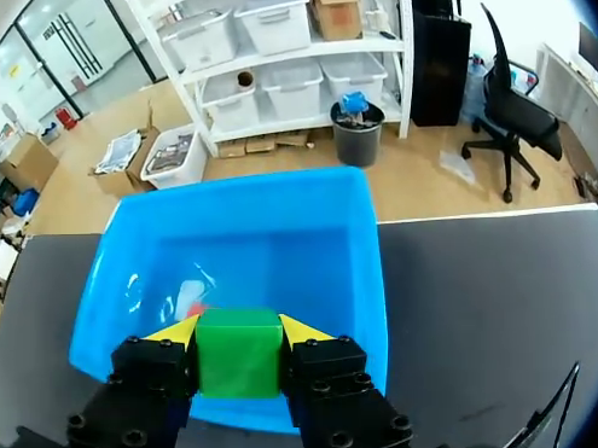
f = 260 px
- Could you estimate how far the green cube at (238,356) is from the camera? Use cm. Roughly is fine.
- approx. 8 centimetres
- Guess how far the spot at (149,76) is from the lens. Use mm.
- approx. 2295 millimetres
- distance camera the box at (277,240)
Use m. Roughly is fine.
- approx. 0.23 metres
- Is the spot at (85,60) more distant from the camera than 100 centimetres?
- yes
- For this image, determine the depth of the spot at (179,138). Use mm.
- approx. 1388 millimetres
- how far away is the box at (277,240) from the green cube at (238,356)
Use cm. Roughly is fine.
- approx. 15 centimetres
